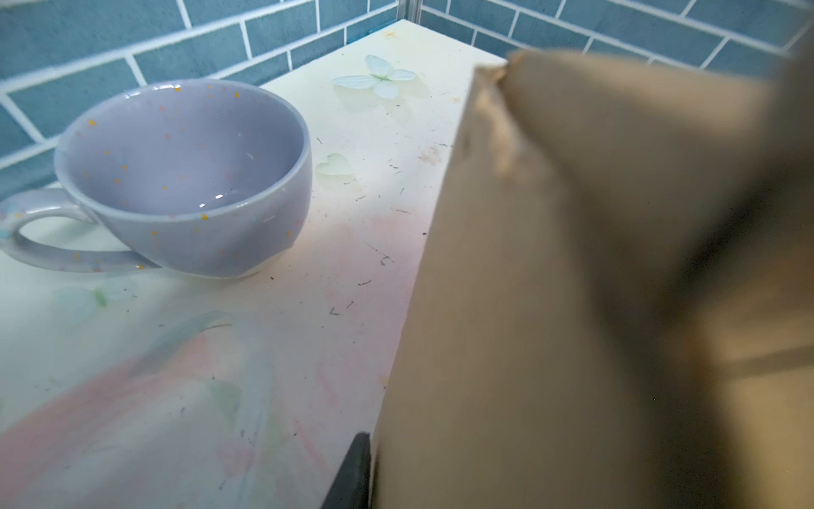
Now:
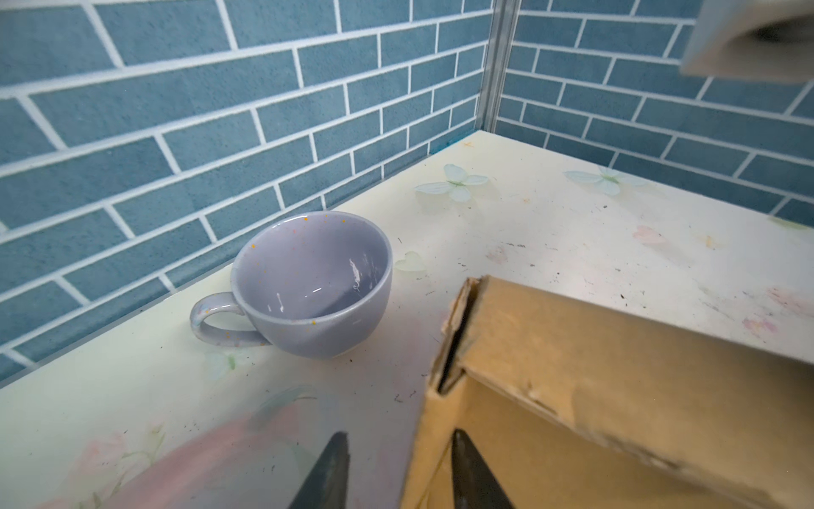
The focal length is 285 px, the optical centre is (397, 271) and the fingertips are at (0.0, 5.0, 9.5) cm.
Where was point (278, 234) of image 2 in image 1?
[134, 109]
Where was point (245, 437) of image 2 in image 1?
[136, 383]
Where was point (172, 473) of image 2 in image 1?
[28, 445]
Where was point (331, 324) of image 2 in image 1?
[233, 220]
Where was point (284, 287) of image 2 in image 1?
[152, 181]
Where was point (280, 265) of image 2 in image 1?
[142, 152]
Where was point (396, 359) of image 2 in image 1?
[327, 272]
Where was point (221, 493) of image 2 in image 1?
[111, 454]
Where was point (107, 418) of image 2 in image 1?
out of view
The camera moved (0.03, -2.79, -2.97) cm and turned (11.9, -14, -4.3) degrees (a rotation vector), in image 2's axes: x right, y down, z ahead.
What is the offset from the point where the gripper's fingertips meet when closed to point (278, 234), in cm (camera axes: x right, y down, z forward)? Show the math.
Match in image 1: (134, 109)
Lens distortion: small, but non-square pixels can throw off triangulation
Depth by eye ≈ 24.7 cm
Right of the camera = (x − centre x) × depth ÷ focal length = (278 − 397) × 24.7 ÷ 285 = -10.3 cm
Down from the camera = (y − centre y) × depth ÷ focal length = (234 − 271) × 24.7 ÷ 285 = -3.2 cm
Offset = (right, down, depth) − fingertips = (-10.3, -3.2, 24.7) − (0.0, 5.0, 9.5) = (-10.3, -8.2, 15.2) cm
Would closing now pinch that exact spot? no
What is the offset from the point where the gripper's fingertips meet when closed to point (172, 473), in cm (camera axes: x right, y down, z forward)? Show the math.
Match in image 1: (28, 445)
Lens distortion: small
With the camera's turn undone = (28, 445) rotated by (-11.9, 14, 4.3) degrees = (129, 456)
Shift in x = 129 − 172 = -43 px
Pixels from centre = 129 − 397 = -268 px
Depth = (focal length × move right − pixels from centre × move ahead) ÷ shift = (285 × 0.03 − (-268) × (-2.97)) ÷ (-43) = (8.55 − 795.96) ÷ (-43) = -787.41 ÷ (-43) = 18.3 cm
Right of the camera ≈ -14.5 cm
Down from the camera ≈ 12.1 cm
Offset = (right, down, depth) − fingertips = (-14.5, 12.1, 18.3) − (0.0, 5.0, 9.5) = (-14.5, 7.1, 8.8) cm
Would closing now pinch that exact spot? no
